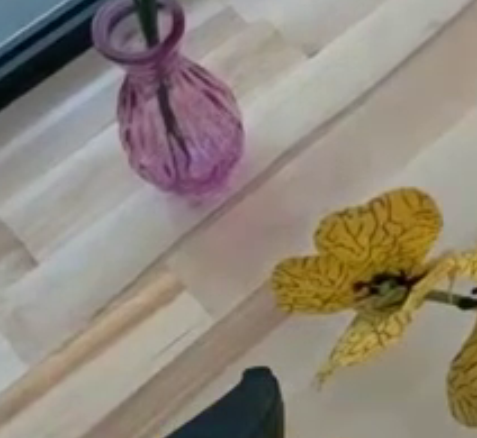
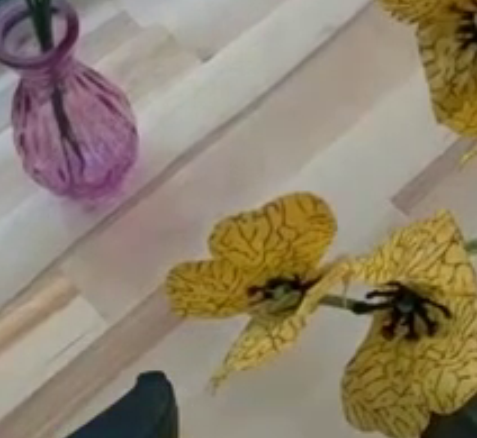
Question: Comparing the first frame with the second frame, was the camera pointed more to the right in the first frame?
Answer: no

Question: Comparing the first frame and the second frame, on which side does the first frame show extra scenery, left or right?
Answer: left

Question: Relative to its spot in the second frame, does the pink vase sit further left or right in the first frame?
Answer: right

